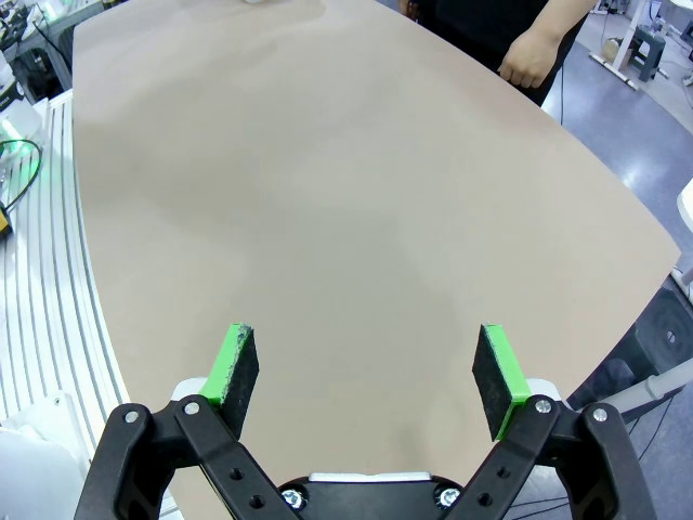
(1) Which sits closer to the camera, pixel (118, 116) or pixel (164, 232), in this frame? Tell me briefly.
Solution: Pixel (164, 232) is the nearer one.
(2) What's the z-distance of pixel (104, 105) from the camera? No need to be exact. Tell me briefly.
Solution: Roughly 19 inches.
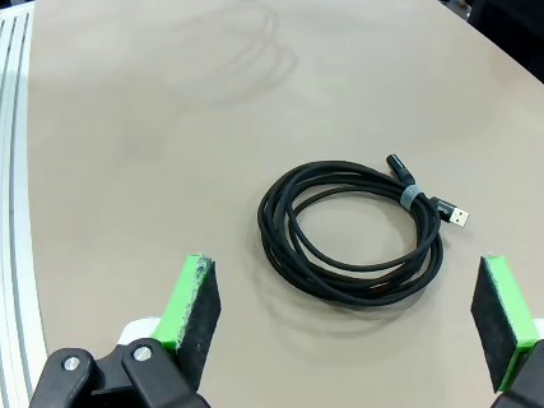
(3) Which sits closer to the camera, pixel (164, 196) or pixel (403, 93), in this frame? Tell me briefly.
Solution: Pixel (164, 196) is the nearer one.
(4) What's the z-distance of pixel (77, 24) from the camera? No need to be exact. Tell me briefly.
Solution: Roughly 21 inches.
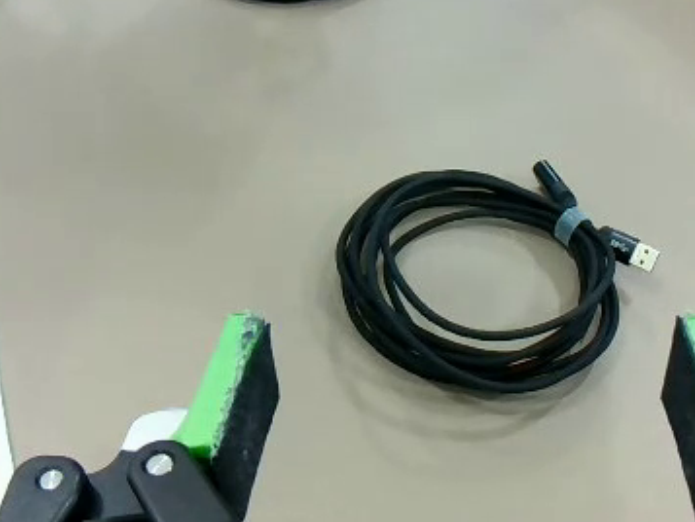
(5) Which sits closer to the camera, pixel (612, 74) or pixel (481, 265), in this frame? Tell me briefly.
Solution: Pixel (481, 265) is the nearer one.
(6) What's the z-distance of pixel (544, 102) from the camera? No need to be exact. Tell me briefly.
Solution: Roughly 17 inches.
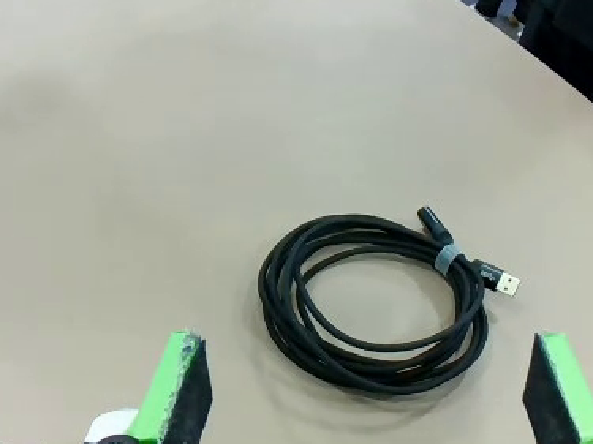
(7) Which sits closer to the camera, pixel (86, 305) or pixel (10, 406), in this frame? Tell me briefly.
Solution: Pixel (10, 406) is the nearer one.
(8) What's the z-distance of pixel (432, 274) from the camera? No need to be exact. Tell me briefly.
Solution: Roughly 14 inches.
